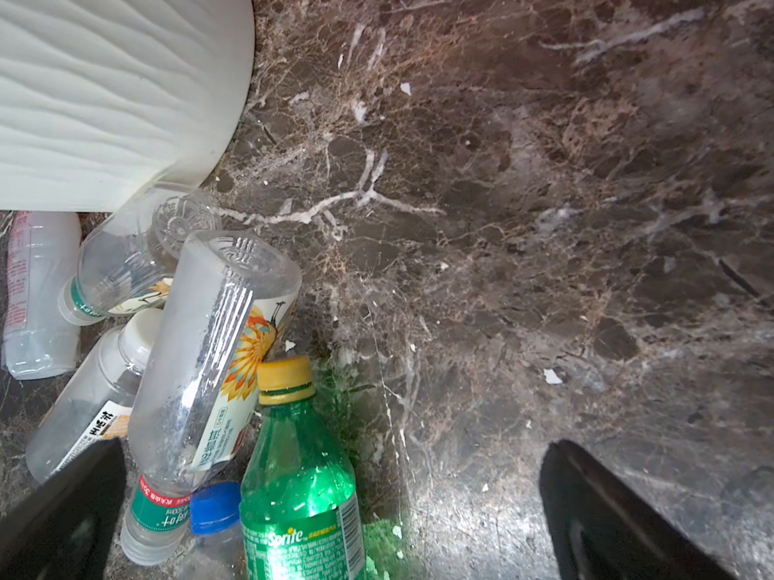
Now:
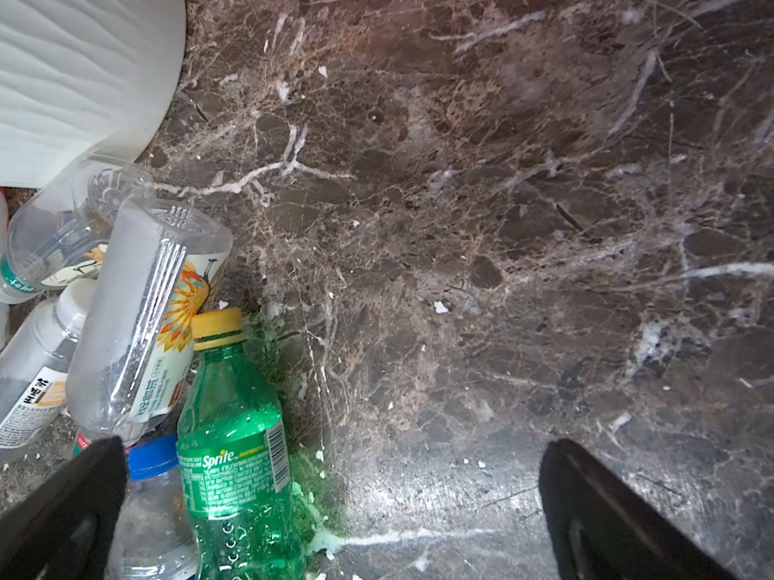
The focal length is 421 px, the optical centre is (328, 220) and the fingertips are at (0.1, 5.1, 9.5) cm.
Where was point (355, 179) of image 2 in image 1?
[443, 215]
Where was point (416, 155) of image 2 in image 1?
[522, 189]
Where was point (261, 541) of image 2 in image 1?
out of view
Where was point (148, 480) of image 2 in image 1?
[209, 535]
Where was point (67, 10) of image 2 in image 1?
[132, 33]
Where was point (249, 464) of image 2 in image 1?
[320, 547]
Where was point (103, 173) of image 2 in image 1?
[169, 201]
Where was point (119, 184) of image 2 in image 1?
[184, 213]
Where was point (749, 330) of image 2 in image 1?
out of view
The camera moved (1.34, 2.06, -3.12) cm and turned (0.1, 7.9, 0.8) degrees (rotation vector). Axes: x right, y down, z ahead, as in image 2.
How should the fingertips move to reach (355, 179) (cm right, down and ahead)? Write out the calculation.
Match in image 1: (443, 215)
Lens distortion: small, but non-square pixels can throw off triangulation
Depth: about 26.4 cm
Right of the camera: about 1.7 cm
Down from the camera: about -2.3 cm
From the fingertips = (right, down, depth) - fingertips = (1.7, -2.3, 26.4) - (0.1, 5.1, 9.5) = (1.6, -7.4, 16.9) cm
Would closing now pinch that exact spot? no
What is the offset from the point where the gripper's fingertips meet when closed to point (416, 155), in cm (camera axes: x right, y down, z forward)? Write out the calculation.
Match in image 1: (522, 189)
Lens distortion: small
Corrected for the turn = (522, 189) rotated by (-0.1, -7.9, -0.8) degrees = (455, 189)
Disparity in x = 455 - 416 = 39 px
Pixels from centre = 455 - 328 = 127 px
Depth = (focal length * move right - pixels from centre * move ahead) / disparity = (421 * 1.34 - 127 * (-3.12)) / 39 = (564.14 - (-396.24)) / 39 = 960.38 / 39 = 24.6 cm
Right of the camera: about 5.2 cm
Down from the camera: about -3.5 cm
From the fingertips = (right, down, depth) - fingertips = (5.2, -3.5, 24.6) - (0.1, 5.1, 9.5) = (5.1, -8.6, 15.1) cm
Would closing now pinch that exact spot? no
